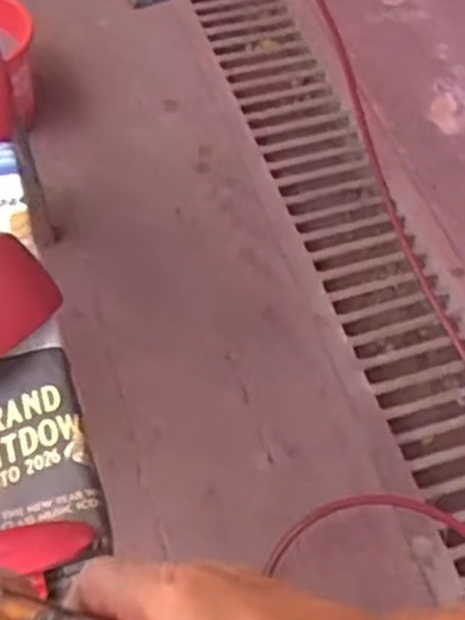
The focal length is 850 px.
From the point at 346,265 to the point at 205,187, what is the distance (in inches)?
12.72

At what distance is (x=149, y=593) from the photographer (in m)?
0.320

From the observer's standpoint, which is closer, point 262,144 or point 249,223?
point 249,223

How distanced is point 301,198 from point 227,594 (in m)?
1.495

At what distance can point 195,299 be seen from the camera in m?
1.579

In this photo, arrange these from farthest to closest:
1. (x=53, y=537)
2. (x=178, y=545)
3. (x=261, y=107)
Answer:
(x=261, y=107), (x=178, y=545), (x=53, y=537)

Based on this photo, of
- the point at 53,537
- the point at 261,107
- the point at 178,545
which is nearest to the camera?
the point at 53,537

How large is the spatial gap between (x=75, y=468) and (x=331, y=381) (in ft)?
3.031

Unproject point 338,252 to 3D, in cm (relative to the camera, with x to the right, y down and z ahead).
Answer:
(21.3, -11.5, 170.5)

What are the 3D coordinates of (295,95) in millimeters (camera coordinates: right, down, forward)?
(145, -496, 1951)

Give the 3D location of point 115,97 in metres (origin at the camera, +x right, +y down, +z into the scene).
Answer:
(-0.254, -0.462, 1.834)

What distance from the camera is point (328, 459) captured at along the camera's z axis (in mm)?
1414

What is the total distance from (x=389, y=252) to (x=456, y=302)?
19.7 cm

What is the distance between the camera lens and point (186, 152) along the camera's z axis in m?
1.759

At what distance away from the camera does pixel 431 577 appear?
1301mm

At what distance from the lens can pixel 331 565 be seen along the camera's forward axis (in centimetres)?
130.1

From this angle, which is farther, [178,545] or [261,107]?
[261,107]

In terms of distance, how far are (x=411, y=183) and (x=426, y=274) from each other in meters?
0.238

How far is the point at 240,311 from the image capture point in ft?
5.151

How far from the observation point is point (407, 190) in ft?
5.771

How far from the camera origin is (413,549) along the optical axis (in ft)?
4.320

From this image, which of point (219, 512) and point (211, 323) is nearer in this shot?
point (219, 512)

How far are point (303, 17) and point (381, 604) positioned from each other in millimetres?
1432
